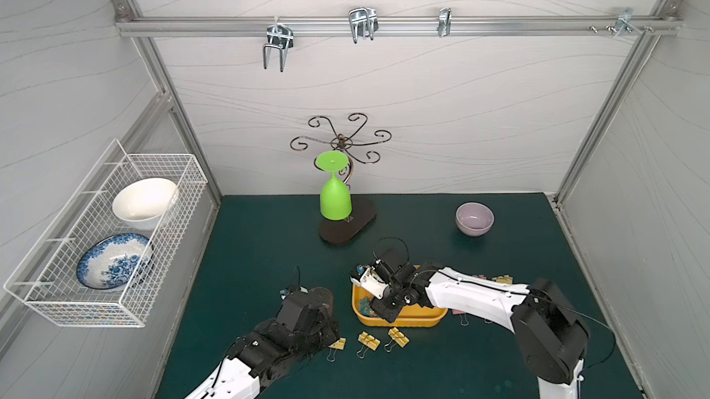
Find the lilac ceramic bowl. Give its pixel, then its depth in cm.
(474, 219), 114.6 cm
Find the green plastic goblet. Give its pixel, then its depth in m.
(336, 199), 0.914 m
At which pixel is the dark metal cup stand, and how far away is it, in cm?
(321, 138), 93.9 cm
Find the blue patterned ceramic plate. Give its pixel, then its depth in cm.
(118, 256), 66.6 cm
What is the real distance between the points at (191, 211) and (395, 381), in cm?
59.5
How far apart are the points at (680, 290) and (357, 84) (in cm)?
90.5
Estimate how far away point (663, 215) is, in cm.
84.9
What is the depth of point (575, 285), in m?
1.04
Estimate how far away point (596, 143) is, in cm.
108.1
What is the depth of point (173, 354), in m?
0.89
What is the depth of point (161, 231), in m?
0.65
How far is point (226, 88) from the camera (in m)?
0.96
